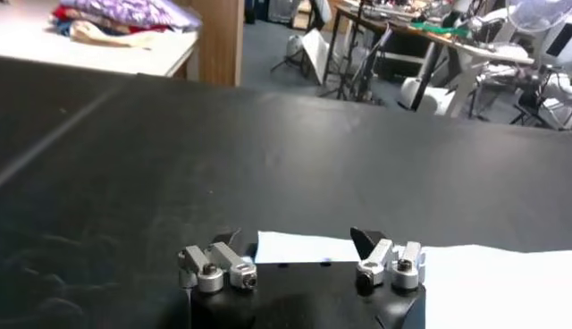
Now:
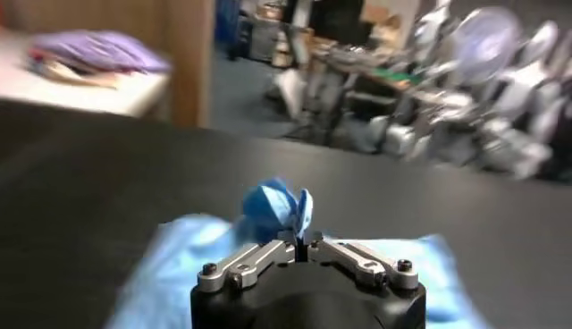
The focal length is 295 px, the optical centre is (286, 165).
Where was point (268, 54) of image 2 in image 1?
[287, 16]
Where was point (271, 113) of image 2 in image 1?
[294, 77]
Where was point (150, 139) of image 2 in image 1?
[196, 102]
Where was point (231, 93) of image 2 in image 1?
[253, 58]
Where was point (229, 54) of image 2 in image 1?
[246, 16]
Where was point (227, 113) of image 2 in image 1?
[250, 78]
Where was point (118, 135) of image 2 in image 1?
[160, 98]
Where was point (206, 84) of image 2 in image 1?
[238, 43]
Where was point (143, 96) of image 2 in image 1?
[176, 56]
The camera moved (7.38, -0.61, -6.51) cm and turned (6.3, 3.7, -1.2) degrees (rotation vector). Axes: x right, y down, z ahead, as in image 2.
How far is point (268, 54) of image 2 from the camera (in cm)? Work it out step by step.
Same point in image 1: (287, 16)
Lens distortion: small
Corrected for the turn = (287, 16) rotated by (-6.3, -3.7, 1.2) degrees = (271, 54)
Disparity in x = 271 − 268 = 3 px, too small to triangulate
Depth by eye ≈ 577.6 cm
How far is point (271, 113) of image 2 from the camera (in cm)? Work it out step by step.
Same point in image 1: (294, 77)
Lens distortion: small
Corrected for the turn = (294, 77) rotated by (-6.3, -3.7, 1.2) degrees = (276, 111)
Disparity in x = 276 − 271 = 5 px, too small to triangulate
Depth by eye ≈ 329.2 cm
